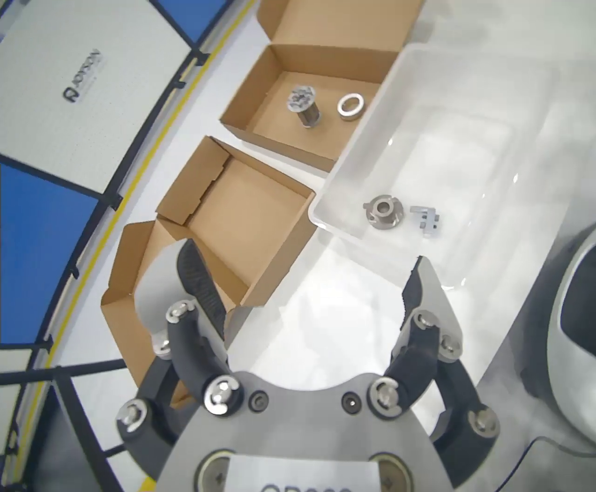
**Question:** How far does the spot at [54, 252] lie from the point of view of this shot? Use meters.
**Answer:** roughly 1.67 m

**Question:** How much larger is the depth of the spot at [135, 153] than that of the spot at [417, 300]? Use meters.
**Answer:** roughly 1.72 m

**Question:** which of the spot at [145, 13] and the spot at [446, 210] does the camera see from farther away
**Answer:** the spot at [145, 13]

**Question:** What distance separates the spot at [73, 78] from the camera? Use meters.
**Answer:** roughly 1.33 m

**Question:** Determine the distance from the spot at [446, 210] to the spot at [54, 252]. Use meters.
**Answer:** roughly 2.56 m

